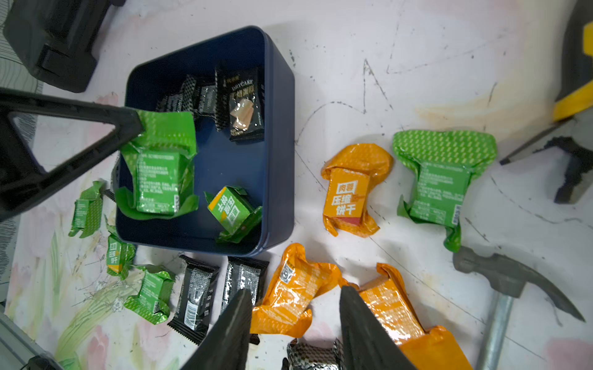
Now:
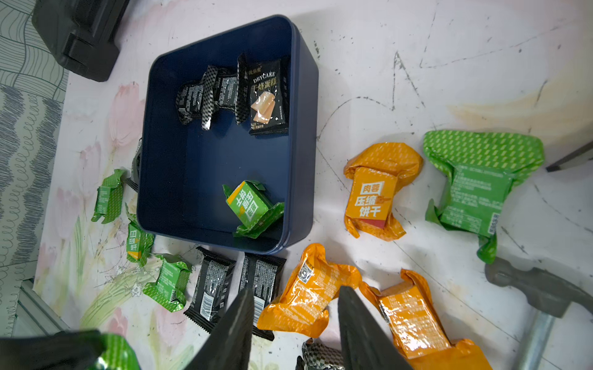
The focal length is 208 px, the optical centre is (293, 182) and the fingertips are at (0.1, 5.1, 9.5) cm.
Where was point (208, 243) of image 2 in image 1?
[191, 250]
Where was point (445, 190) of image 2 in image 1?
[413, 186]
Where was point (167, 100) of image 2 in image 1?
[146, 109]
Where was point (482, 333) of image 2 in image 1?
[453, 319]
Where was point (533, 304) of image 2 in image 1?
[494, 287]
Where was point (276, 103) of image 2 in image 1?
[255, 109]
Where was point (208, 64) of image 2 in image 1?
[187, 74]
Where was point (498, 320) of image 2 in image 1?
[467, 306]
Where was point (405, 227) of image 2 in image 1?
[379, 223]
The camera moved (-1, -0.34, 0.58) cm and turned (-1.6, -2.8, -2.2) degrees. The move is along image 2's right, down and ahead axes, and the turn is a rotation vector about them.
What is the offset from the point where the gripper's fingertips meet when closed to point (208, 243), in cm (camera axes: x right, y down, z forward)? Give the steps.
Same point in image 1: (191, 250)
Lens distortion: small
Without the rotation = (191, 250) rotated by (1.6, 2.8, 2.2) degrees = (202, 239)
Parallax in x = 202 - 208 = -6 px, too small to triangulate
Estimated depth ~ 18.3 cm
Right of the camera ~ -7.4 cm
Down from the camera ~ 5.1 cm
From the fingertips = (right, down, depth) - fingertips = (-7.4, 5.1, 18.3) - (0.1, 5.1, 9.5) = (-7.5, 0.0, 8.8) cm
Between the fingers? no
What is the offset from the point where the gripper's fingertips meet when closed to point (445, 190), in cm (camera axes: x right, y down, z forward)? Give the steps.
Same point in image 1: (413, 186)
Lens distortion: small
Without the rotation = (413, 186) rotated by (1.6, 2.8, 2.2) degrees = (427, 185)
Parallax in x = 427 - 445 = -18 px
Pixels from centre = 427 - 293 = 134 px
Depth = (focal length * move right - pixels from centre * move ahead) / parallax = (208 * (-1) - 134 * 0.58) / (-18) = (-208 - 77.72) / (-18) = -285.72 / (-18) = 15.9 cm
Right of the camera = (x - centre x) * depth / focal length = (445 - 293) * 15.9 / 208 = 11.6 cm
Down from the camera = (y - centre y) * depth / focal length = (190 - 182) * 15.9 / 208 = 0.6 cm
From the fingertips = (right, down, depth) - fingertips = (11.6, 0.6, 15.9) - (0.1, 5.1, 9.5) = (11.5, -4.5, 6.4) cm
Between the fingers? no
